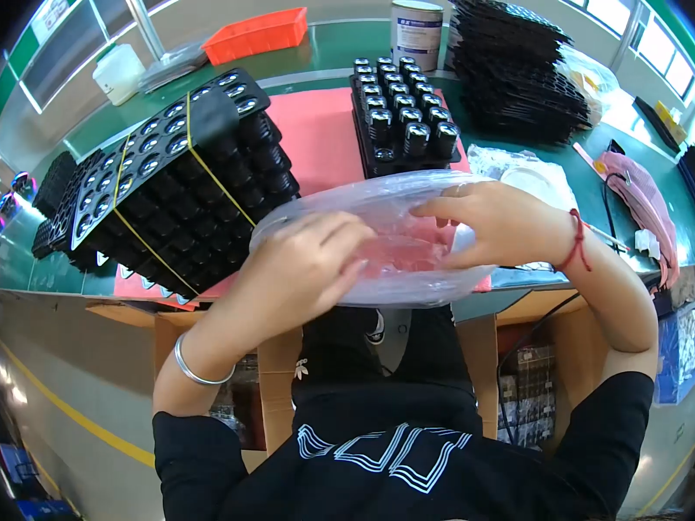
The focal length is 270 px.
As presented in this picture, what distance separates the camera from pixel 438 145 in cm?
24.4

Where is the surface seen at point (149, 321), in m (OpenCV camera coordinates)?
(-0.662, 0.198, 0.696)

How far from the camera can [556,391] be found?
719mm

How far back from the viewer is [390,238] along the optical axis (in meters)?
0.28

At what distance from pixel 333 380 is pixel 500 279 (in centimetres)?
38.9

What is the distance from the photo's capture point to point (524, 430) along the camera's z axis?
679 mm

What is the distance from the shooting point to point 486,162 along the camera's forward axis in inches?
13.33

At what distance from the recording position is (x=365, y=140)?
26.3 centimetres

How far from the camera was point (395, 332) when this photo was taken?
1.05 m

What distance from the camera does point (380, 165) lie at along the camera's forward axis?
0.845 feet

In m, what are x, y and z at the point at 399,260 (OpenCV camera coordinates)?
(0.055, -0.001, 0.277)

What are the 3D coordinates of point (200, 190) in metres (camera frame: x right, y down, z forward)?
(-0.117, -0.056, 0.186)

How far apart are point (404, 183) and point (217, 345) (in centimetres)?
20.5

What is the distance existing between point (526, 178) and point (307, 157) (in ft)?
1.01

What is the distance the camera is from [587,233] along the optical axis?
0.519 feet
